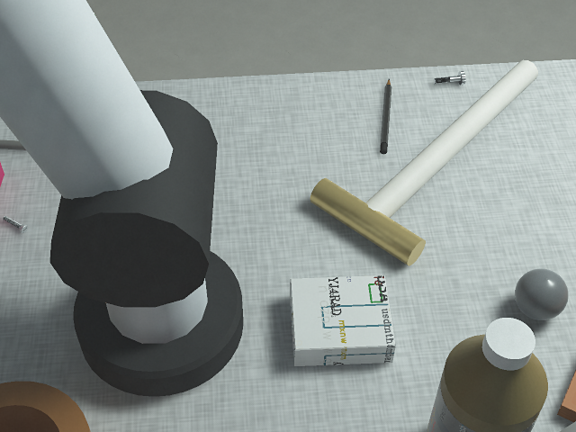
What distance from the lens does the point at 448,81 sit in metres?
0.917

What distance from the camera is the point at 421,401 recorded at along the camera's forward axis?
0.682 meters

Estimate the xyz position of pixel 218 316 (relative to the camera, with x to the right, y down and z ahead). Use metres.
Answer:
(-0.055, 0.079, 0.691)

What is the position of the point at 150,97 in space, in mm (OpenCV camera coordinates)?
(-94, -81, 598)

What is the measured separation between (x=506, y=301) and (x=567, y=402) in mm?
108

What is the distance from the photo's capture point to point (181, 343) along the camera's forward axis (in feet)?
2.212

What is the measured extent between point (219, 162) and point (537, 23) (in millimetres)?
1898

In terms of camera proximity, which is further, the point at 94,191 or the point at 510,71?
the point at 510,71

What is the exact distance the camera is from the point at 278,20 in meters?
2.507

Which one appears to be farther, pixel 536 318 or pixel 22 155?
pixel 22 155

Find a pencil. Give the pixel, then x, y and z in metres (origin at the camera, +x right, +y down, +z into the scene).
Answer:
(385,118), at (0.098, -0.098, 0.880)

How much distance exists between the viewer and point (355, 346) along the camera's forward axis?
68.4 cm

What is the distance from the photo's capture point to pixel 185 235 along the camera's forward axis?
547 mm

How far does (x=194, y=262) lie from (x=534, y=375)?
0.227 metres

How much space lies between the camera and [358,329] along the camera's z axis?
69.4 centimetres

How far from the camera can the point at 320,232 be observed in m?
0.792

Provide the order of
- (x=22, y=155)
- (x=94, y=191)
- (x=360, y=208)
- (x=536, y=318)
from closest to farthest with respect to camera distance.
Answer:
1. (x=94, y=191)
2. (x=536, y=318)
3. (x=360, y=208)
4. (x=22, y=155)

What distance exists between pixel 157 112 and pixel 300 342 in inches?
8.55

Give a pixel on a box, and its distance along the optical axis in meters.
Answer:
(341, 320), 0.700 meters
